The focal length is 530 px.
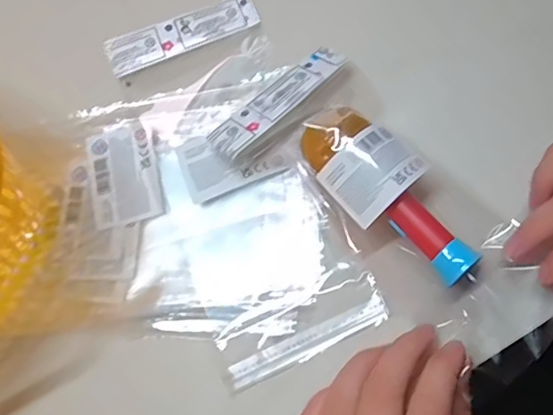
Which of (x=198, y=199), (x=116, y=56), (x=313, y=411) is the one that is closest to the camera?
(x=313, y=411)

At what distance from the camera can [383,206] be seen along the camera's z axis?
0.921ft

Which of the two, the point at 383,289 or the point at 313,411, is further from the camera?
the point at 383,289

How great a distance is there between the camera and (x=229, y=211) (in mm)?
337

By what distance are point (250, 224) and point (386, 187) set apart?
9.2 centimetres

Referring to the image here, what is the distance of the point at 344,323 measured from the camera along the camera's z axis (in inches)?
11.99

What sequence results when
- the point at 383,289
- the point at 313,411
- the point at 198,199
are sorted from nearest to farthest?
the point at 313,411 → the point at 383,289 → the point at 198,199

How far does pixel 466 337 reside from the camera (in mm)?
281

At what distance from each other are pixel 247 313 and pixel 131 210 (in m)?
0.095

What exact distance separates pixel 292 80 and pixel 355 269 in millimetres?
125

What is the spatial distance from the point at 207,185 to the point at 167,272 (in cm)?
5.5

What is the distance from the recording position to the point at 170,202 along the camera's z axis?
1.134ft

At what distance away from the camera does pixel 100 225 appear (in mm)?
353

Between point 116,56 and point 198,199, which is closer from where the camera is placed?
point 198,199

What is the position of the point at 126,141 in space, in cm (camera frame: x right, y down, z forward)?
(-8.8, -4.2, 35.8)

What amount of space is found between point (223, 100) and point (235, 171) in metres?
0.052

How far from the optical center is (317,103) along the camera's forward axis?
33.7cm

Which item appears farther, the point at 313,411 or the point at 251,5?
the point at 251,5

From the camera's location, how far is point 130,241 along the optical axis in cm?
34.8

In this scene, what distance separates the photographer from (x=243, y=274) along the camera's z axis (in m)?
0.327

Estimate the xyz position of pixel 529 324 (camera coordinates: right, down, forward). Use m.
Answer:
(0.137, 0.064, 0.270)

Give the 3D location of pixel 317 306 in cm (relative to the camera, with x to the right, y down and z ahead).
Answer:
(2.6, 5.6, 31.2)

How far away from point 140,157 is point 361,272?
15.3 centimetres
